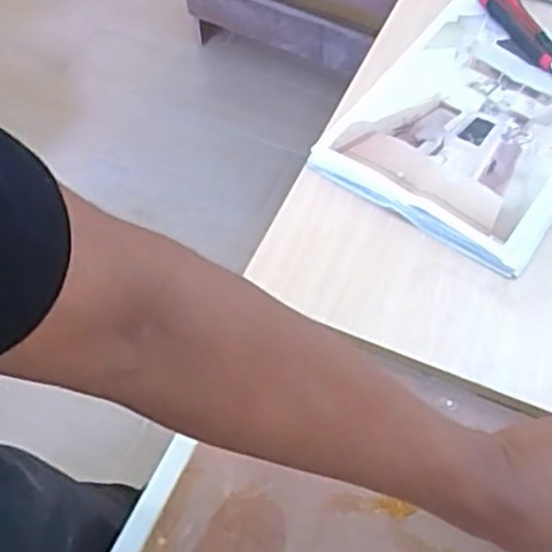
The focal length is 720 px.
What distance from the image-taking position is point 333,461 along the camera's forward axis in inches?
15.93

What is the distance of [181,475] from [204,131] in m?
1.304

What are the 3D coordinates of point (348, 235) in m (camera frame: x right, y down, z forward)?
(0.064, -0.035, 0.630)

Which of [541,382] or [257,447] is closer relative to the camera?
[257,447]

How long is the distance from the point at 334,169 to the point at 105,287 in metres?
0.395

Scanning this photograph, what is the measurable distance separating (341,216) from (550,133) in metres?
0.219

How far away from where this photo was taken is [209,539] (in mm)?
532

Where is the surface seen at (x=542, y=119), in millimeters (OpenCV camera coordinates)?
(256, -151, 668)

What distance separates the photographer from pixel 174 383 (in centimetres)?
34.9

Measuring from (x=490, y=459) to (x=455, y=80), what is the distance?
1.348 feet

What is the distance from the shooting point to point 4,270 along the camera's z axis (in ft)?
0.807

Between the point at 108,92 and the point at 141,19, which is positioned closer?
the point at 108,92

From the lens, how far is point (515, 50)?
2.351 feet

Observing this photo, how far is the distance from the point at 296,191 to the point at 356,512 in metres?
0.281

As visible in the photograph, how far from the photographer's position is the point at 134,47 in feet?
6.061

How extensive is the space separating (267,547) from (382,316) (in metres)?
0.192

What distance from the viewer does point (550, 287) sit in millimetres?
596

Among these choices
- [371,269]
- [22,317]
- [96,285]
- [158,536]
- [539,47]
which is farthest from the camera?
[539,47]

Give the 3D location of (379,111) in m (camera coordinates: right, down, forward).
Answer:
(0.100, -0.159, 0.683)

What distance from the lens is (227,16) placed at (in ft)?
5.701

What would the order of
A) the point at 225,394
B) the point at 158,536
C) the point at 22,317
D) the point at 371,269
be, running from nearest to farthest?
1. the point at 22,317
2. the point at 225,394
3. the point at 158,536
4. the point at 371,269

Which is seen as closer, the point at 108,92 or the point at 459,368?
the point at 459,368

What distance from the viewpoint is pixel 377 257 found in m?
0.617
